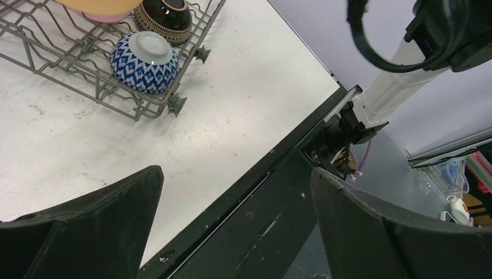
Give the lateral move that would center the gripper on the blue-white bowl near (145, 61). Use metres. Left by 0.155 metres.
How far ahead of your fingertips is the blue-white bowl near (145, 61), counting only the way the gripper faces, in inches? 10.4 inches.
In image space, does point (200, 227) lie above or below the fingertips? Below.
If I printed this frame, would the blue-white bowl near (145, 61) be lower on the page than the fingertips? No.
